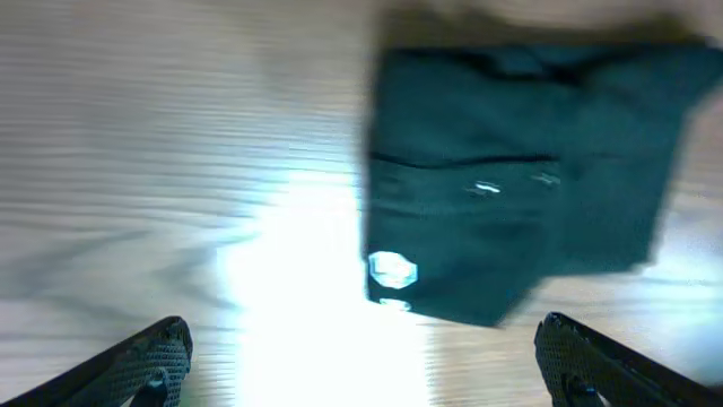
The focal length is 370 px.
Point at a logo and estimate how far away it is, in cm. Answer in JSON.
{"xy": [393, 269], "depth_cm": 21.8}
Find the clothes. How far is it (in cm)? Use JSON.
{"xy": [514, 170], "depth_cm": 19.9}
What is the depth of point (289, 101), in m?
0.221
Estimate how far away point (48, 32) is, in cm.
19.1
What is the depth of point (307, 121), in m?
0.226
